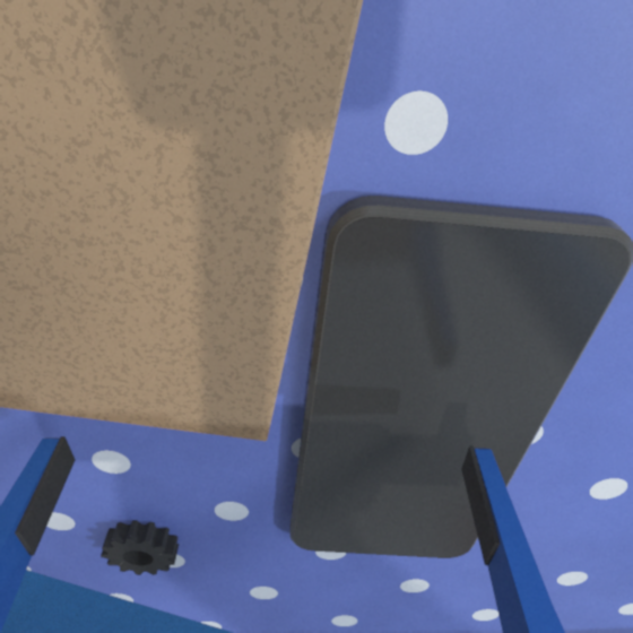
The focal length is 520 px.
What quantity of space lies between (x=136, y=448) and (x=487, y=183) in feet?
0.457

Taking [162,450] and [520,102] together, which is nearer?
[520,102]

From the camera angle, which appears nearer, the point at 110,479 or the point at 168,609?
the point at 110,479

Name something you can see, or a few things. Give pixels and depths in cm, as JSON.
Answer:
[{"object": "gear", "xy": [141, 540], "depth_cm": 20.2}, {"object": "phone", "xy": [438, 361], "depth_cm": 14.0}]

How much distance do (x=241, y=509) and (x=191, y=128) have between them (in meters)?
0.157

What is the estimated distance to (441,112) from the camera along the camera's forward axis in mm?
108

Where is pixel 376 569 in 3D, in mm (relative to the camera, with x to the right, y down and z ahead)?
(27, 112, 231)

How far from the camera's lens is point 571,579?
235 millimetres

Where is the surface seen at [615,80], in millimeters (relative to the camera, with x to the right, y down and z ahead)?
(60, -47, 104)

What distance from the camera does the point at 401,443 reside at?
16.2cm

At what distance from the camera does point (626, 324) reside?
0.143 metres

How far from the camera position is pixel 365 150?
0.370ft

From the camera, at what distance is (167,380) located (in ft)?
0.402

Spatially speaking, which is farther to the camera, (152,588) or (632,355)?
(152,588)

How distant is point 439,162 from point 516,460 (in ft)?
0.339

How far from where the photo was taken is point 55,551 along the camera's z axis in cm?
22.2

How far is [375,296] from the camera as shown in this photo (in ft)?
0.417

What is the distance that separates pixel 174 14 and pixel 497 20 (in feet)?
0.197
